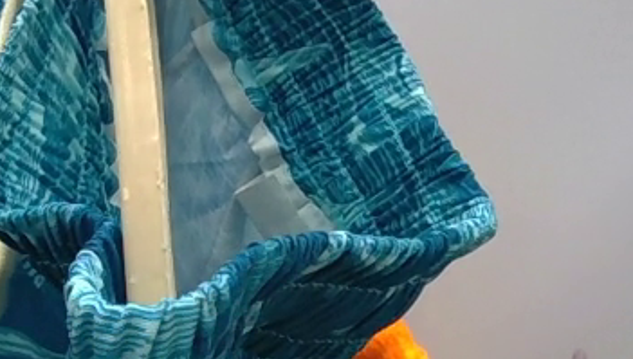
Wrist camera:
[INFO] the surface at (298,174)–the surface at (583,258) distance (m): 1.097
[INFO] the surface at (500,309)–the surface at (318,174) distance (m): 1.045
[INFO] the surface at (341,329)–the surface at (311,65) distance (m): 0.053
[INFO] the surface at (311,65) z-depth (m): 0.157
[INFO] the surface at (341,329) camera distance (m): 0.135
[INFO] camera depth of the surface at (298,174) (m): 0.156
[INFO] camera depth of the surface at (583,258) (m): 1.177
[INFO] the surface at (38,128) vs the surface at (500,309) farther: surface at (500,309)
